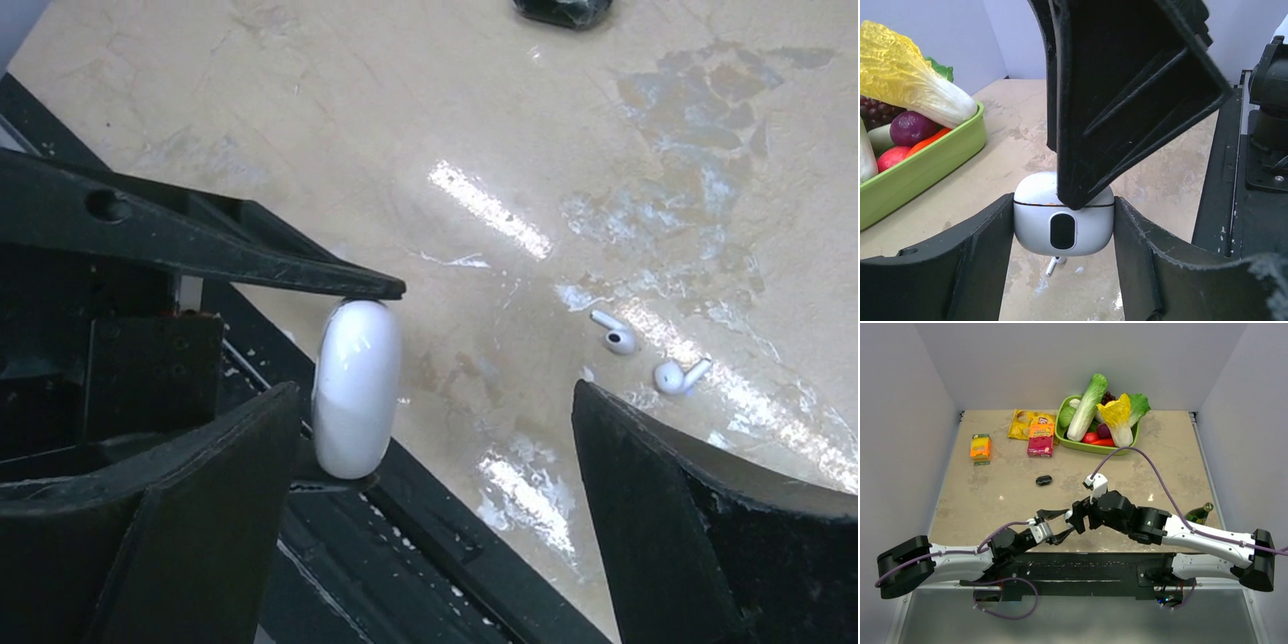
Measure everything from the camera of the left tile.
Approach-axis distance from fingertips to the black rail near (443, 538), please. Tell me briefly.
2.7 cm.
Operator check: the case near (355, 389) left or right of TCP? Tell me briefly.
Should be left.
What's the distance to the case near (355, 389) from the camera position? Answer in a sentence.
The case near (355, 389) sits about 14.8 cm away.
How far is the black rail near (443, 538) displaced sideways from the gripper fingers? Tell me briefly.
Probably 0.3 cm to the right.
